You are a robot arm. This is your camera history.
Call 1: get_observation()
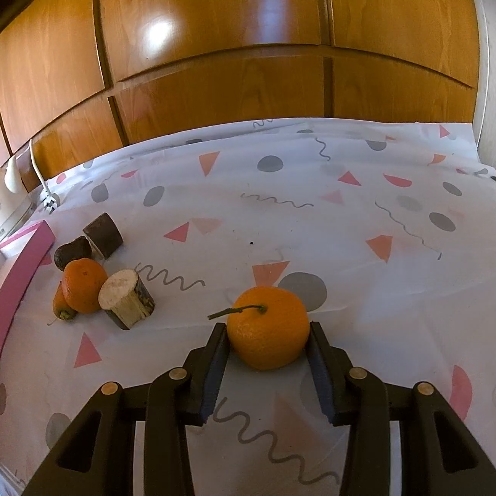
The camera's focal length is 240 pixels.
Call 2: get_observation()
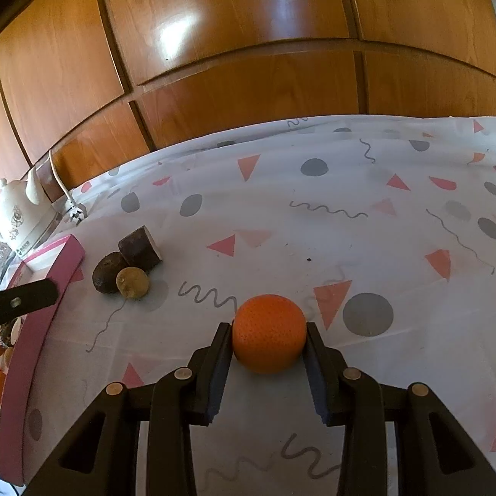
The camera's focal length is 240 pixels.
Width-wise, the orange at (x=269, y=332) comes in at 3 centimetres.
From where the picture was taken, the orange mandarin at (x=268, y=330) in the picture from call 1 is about 10 centimetres away.
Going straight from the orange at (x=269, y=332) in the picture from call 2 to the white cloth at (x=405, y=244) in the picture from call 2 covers 12 centimetres.
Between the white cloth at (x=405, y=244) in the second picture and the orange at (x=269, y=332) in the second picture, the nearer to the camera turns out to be the orange.
